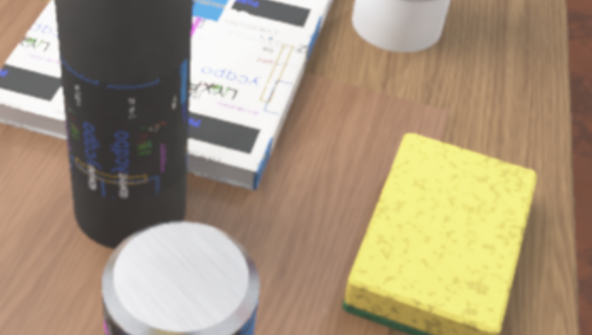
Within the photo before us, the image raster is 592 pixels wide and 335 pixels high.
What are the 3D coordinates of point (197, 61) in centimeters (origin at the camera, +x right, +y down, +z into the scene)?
(-6.0, -6.4, 57.4)

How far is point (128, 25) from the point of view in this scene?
0.388 m

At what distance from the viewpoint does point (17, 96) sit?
537mm

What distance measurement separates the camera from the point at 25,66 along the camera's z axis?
55.5 cm

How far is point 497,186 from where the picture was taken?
1.686 feet

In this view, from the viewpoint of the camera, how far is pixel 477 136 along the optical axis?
0.580m

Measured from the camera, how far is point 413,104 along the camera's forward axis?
591 millimetres

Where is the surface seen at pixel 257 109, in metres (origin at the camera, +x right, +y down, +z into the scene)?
(-0.022, -0.033, 0.550)

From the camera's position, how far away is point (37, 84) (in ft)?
1.789

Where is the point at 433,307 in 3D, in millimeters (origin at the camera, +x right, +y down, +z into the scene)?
(64, 66, 455)

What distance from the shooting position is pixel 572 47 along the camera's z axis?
1.732 meters

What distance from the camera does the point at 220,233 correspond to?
0.332m

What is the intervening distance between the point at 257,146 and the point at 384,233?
92 millimetres
